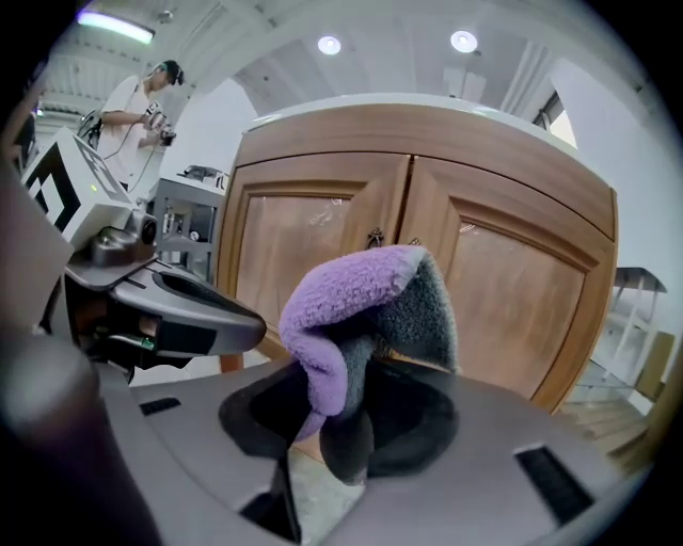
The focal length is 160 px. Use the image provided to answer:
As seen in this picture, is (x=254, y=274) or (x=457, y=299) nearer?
(x=457, y=299)

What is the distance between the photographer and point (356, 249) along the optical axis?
0.15m

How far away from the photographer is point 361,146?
0.460ft

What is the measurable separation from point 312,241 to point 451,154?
0.17 m

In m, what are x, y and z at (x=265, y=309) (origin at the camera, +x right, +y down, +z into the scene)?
(-0.110, 0.049, 0.215)

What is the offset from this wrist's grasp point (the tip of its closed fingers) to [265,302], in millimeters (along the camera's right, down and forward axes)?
(-102, -15, 107)

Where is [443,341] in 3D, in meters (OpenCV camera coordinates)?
(0.052, 0.034, 0.072)

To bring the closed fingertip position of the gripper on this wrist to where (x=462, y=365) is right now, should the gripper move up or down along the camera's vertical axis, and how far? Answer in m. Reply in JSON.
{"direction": "down", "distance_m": 0.037}

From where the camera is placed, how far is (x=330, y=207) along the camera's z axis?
0.17 metres

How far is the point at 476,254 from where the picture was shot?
0.383ft

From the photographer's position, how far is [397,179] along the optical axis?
132mm

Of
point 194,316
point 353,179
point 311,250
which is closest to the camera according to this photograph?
point 194,316

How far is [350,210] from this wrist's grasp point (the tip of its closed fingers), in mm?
129

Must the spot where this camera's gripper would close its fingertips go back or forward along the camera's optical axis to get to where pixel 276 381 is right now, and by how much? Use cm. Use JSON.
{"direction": "back", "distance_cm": 4.8}

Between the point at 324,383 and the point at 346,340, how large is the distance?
0.082 ft

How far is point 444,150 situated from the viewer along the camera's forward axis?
0.11 metres

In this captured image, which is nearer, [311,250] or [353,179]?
[353,179]

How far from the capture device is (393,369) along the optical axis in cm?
7.0

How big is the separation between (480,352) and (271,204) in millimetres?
301

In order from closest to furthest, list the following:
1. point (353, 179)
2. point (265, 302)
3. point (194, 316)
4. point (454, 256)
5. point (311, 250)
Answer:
point (194, 316) → point (454, 256) → point (353, 179) → point (311, 250) → point (265, 302)

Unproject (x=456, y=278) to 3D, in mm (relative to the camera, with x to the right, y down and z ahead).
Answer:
(101, 3, 125)

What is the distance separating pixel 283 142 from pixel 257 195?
8.5 cm

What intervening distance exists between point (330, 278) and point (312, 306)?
14 mm

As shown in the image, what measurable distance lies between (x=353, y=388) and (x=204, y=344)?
0.09m

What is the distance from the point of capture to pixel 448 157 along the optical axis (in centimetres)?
11.1

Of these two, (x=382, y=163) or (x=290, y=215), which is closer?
(x=382, y=163)

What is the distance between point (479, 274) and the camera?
0.12 metres
